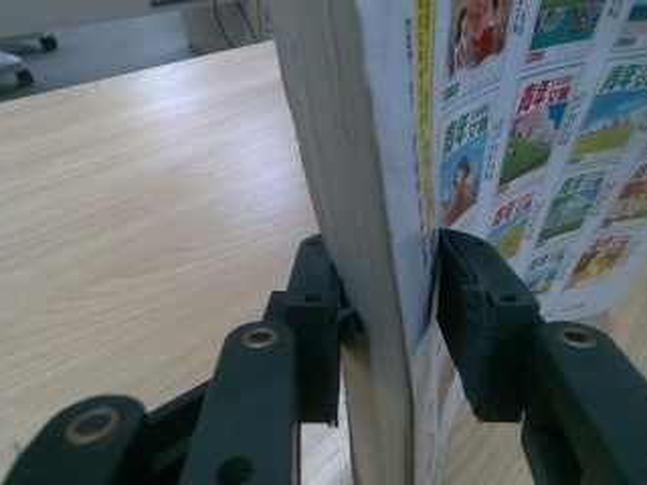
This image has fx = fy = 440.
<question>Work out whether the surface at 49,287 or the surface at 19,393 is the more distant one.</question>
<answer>The surface at 49,287</answer>
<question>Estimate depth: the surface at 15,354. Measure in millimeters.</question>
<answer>197 millimetres</answer>
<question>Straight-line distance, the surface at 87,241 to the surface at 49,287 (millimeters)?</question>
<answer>34 millimetres</answer>
